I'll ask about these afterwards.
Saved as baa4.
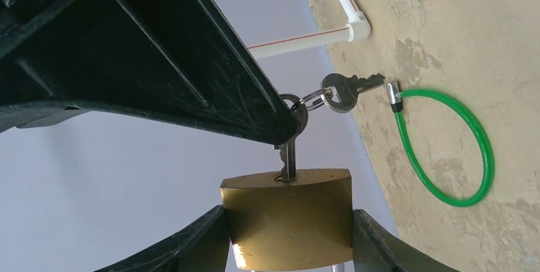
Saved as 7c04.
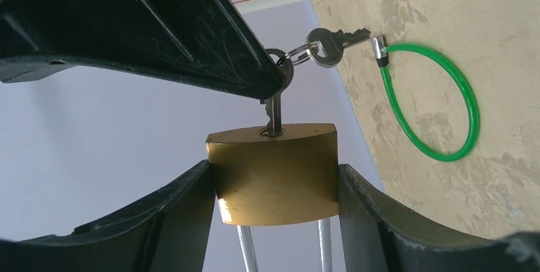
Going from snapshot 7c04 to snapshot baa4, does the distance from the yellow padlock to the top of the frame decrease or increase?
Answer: increase
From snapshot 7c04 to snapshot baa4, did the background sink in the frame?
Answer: yes
